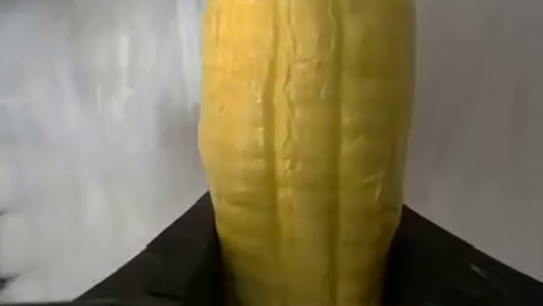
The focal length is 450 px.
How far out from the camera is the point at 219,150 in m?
0.072

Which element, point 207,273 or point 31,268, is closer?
point 207,273

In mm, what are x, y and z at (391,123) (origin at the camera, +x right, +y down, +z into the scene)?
(18, -4, 69)

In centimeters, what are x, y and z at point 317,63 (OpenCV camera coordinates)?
(0.6, -1.3, 6.4)

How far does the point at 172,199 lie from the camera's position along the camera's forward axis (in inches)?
6.11

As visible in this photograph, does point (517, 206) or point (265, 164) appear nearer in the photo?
point (265, 164)

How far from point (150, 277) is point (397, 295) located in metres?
0.044

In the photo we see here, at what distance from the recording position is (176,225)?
0.085 meters

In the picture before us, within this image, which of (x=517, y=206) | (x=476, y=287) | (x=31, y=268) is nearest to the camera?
(x=476, y=287)

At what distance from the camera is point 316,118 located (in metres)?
0.066

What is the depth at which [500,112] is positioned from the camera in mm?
137

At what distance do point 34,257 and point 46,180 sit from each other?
0.099 feet

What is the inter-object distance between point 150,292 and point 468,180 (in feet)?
0.369

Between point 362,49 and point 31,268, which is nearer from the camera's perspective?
point 362,49

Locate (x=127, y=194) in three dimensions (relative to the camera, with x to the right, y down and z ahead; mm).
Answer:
(-50, 15, 157)

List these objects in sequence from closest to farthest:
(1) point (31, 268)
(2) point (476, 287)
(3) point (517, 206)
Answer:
1. (2) point (476, 287)
2. (3) point (517, 206)
3. (1) point (31, 268)

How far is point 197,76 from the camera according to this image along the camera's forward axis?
14.6cm

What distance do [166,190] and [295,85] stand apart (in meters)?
0.101

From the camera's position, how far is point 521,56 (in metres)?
0.134

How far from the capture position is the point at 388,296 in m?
0.086

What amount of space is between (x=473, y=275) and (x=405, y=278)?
1.5cm

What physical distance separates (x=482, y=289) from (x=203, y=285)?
3.9 cm

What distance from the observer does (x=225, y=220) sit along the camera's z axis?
7.6cm
